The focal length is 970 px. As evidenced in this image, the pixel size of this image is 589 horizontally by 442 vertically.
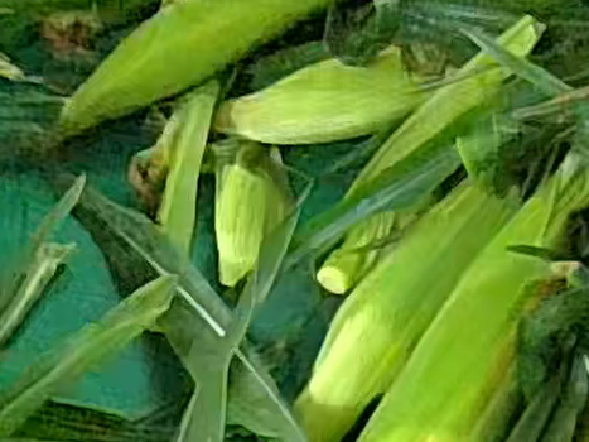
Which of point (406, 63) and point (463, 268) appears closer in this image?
point (463, 268)

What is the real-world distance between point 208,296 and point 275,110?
0.458 ft

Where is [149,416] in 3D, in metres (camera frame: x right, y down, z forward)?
(-0.080, 0.107, 0.542)

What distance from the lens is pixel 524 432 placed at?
46.8 centimetres

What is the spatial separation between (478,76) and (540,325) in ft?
0.547

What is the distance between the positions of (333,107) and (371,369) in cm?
17.9

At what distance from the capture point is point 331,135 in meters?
0.612

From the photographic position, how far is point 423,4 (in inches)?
22.49

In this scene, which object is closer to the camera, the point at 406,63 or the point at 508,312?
the point at 508,312

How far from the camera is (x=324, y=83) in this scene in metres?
0.606

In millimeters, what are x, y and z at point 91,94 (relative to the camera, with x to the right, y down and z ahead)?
(-133, -83, 640)

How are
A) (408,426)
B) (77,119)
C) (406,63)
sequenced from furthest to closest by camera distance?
(77,119), (406,63), (408,426)

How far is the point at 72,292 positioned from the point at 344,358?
0.184m

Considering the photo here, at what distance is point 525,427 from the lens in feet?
1.538

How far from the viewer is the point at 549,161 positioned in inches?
19.81

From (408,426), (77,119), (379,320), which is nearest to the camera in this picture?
(408,426)

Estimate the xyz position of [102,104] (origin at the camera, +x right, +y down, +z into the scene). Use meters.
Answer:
(-0.126, -0.077, 0.643)

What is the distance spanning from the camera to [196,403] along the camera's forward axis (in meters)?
0.506

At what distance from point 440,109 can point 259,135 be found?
132 millimetres

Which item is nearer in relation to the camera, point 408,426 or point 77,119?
point 408,426

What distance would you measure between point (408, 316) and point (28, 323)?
0.756 ft

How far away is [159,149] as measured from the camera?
0.629m

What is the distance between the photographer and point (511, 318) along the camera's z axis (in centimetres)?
46.4
